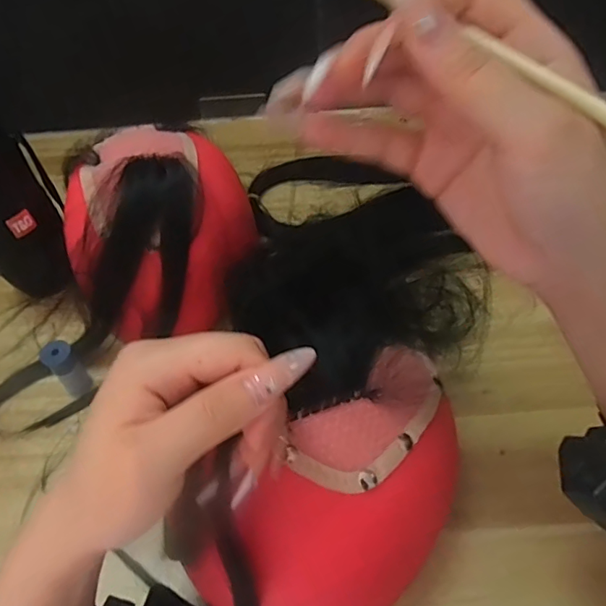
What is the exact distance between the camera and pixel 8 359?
0.438 metres

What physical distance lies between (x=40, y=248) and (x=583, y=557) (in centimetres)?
46.5

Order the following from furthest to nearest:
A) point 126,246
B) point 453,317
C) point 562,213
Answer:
point 453,317 → point 126,246 → point 562,213

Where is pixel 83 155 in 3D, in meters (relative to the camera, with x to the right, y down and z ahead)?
(-0.176, -0.117, 0.415)

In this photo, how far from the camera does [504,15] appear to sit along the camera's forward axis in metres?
0.187

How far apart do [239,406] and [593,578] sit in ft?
0.847

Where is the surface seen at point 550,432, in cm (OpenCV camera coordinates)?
(16.9, 8.9, 36.2)

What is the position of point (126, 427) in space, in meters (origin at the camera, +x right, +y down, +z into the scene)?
(-0.064, 0.045, 0.187)

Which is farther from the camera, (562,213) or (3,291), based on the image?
(3,291)

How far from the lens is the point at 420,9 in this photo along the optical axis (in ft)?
0.565

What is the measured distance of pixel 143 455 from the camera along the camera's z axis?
175mm

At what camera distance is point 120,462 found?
175 millimetres

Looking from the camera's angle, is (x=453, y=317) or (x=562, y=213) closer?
(x=562, y=213)

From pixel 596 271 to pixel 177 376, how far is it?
16.2cm

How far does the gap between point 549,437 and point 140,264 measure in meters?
0.313

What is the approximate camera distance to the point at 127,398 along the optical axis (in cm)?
19.3

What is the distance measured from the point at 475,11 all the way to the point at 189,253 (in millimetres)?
264

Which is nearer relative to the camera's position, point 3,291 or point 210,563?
point 210,563

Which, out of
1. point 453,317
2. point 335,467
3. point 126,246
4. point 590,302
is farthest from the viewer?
point 453,317

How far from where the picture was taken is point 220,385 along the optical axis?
19.0cm

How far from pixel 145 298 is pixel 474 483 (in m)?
0.279

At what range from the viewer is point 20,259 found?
17.36 inches

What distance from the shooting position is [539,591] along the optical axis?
315 millimetres
